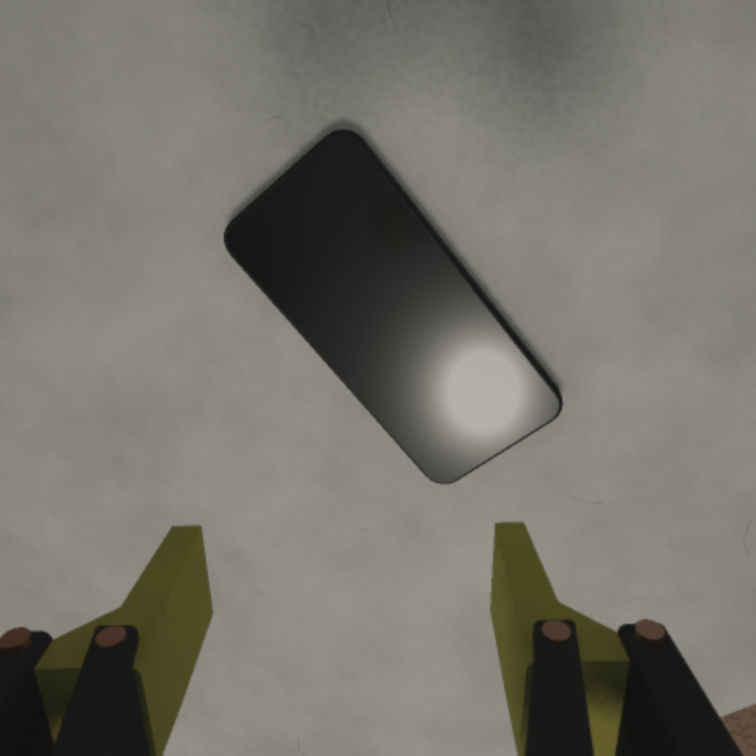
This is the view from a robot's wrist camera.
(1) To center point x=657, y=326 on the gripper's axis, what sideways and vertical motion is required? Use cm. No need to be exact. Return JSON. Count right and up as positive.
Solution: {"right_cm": 12, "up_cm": 0}
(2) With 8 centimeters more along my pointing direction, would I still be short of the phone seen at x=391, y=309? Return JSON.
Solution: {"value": true}
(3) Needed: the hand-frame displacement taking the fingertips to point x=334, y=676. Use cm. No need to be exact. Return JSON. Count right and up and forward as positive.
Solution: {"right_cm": -3, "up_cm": -21, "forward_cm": 18}
